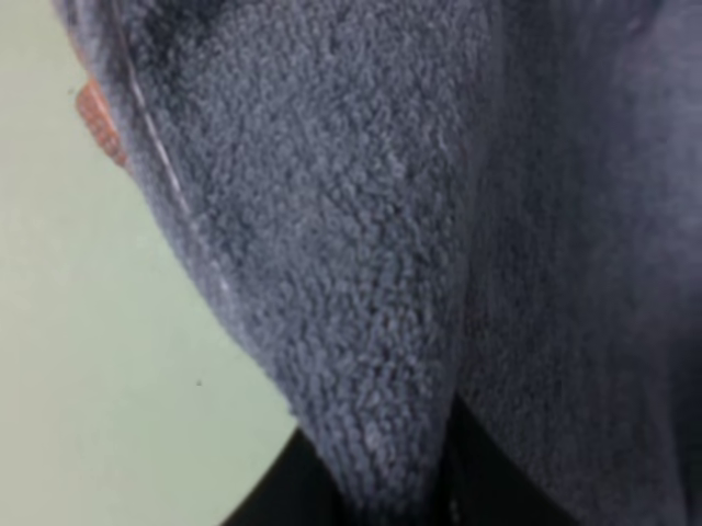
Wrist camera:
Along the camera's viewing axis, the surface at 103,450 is 23.5 cm out.
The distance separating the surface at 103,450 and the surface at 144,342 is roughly 4.2 cm.
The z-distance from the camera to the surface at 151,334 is 23.0 cm.
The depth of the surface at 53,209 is 23.2 cm.
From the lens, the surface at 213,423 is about 22.8 cm away.
